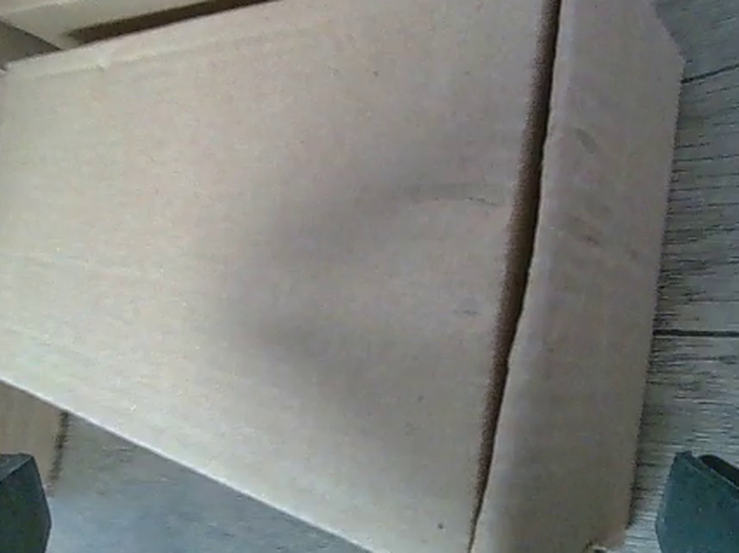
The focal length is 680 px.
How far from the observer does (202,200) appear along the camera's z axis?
0.433 ft

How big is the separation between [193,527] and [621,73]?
0.550 feet

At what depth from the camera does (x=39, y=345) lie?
163 mm

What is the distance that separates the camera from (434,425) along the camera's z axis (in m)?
0.094

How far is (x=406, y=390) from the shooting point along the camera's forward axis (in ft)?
0.318

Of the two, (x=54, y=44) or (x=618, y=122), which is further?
(x=54, y=44)

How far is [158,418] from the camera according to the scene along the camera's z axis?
0.427 feet

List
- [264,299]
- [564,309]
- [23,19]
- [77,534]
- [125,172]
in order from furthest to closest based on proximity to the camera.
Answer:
[77,534]
[23,19]
[125,172]
[264,299]
[564,309]

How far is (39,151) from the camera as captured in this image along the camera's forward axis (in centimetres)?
17.7

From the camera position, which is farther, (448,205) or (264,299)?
(264,299)

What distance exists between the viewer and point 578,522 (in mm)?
106

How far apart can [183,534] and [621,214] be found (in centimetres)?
15.8

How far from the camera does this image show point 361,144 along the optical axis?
10.8cm

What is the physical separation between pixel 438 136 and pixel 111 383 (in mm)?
88

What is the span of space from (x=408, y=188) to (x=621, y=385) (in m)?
0.051

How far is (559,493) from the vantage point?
9.9 centimetres

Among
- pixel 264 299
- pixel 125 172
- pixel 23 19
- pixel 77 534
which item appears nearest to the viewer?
pixel 264 299

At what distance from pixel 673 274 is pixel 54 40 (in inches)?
8.03

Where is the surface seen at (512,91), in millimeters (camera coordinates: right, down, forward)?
(20, -26, 93)

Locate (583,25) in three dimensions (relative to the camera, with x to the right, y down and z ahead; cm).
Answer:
(2.9, -3.5, 9.3)

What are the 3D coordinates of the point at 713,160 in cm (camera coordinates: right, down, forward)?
(6.4, -2.2, 12.7)
